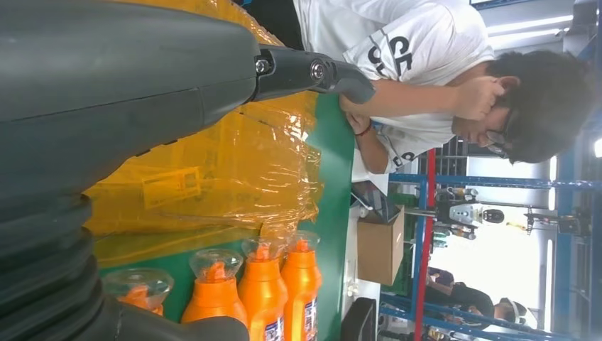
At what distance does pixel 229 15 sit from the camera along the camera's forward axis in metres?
0.396

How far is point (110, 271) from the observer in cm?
27.8

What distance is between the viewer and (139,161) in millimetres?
294

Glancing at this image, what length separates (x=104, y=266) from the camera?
27.2cm

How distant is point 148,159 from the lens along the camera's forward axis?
302 mm

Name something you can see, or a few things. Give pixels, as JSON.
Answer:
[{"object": "seated person", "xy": [426, 71]}]
